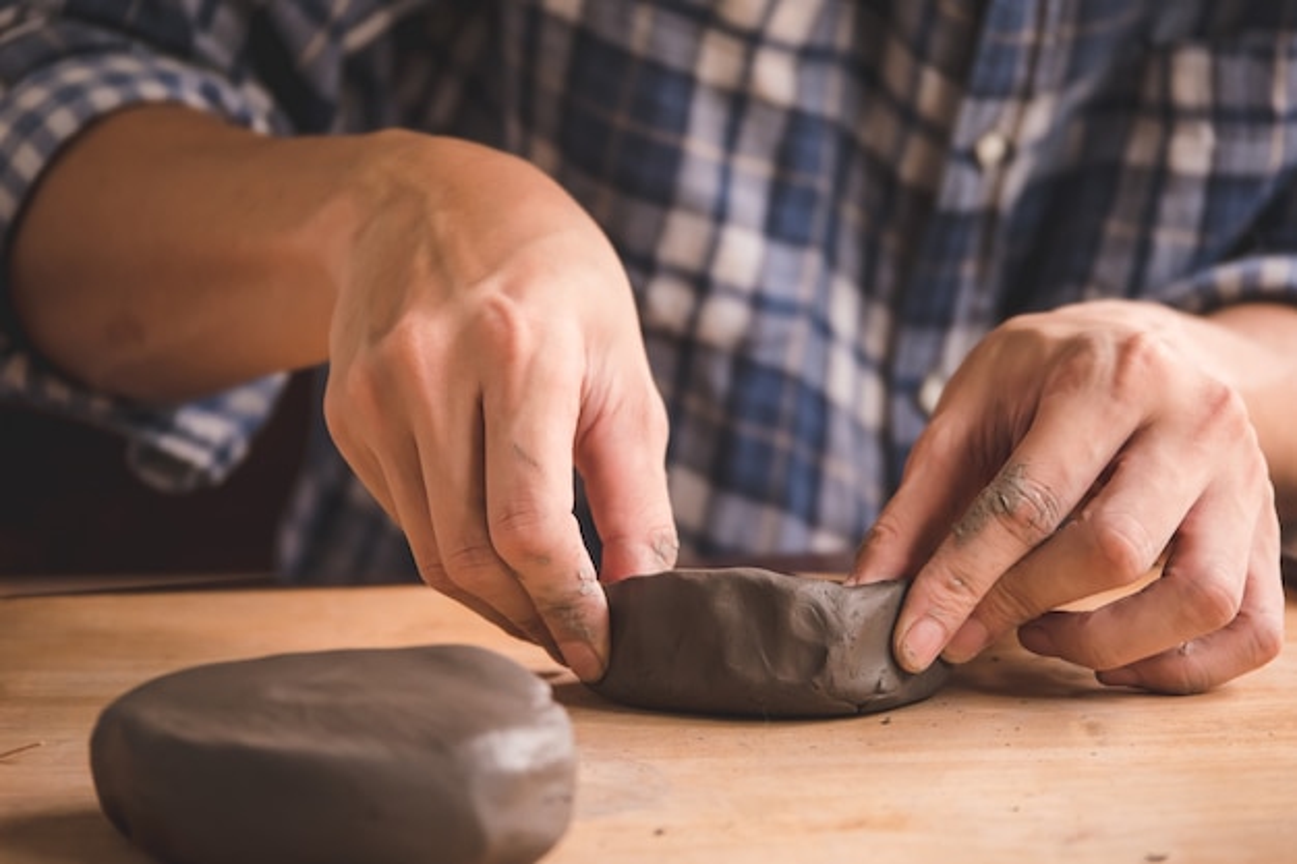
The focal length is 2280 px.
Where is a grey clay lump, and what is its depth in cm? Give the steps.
Pixel: (757, 647)
Edges: (612, 635), (943, 664)
Span in the image = √((943 − 612)² + (664 − 635)²) = 332 px
True span ≈ 8.8 cm
Distance from the camera = focal length × true span ÷ span in the image = 2280 × 8.8 ÷ 332 = 60.4 cm
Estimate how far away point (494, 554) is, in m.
0.597
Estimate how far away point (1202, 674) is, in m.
0.627
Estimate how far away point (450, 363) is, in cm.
60.1
